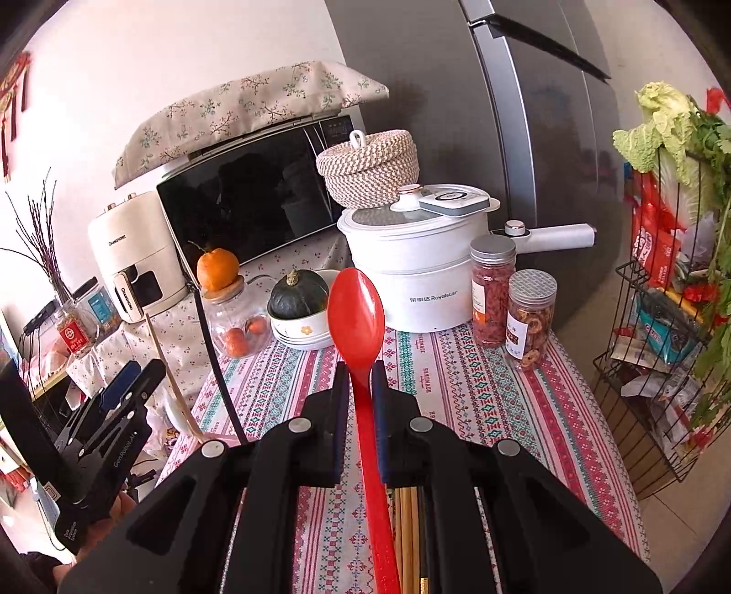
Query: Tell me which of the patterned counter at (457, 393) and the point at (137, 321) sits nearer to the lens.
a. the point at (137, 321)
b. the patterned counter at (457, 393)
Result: b
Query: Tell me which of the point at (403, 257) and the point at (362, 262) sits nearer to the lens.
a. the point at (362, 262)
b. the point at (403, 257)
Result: b
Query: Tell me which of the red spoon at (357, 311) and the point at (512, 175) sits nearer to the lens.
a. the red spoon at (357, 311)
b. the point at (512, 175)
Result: a
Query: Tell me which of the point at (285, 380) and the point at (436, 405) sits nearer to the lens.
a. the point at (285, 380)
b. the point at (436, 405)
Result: b
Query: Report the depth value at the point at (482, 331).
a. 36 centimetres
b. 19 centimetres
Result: a
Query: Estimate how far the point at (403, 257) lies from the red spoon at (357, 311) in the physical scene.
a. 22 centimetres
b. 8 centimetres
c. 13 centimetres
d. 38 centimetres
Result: a
